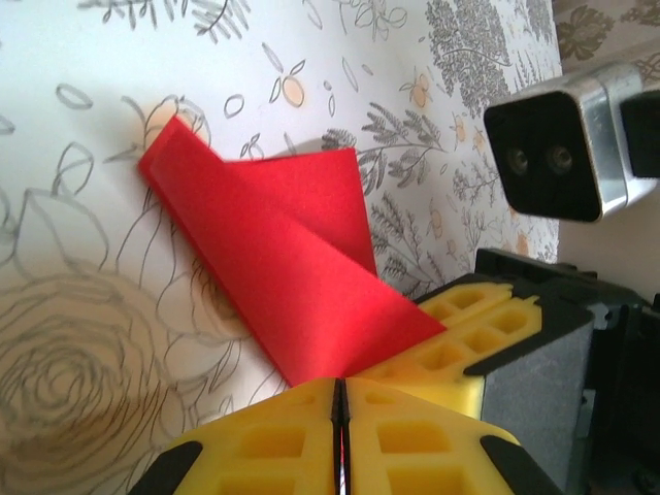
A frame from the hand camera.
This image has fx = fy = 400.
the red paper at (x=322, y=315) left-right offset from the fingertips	0.5cm to the left
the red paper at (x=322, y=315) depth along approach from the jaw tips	1.6cm
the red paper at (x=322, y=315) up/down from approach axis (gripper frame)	1.2cm up
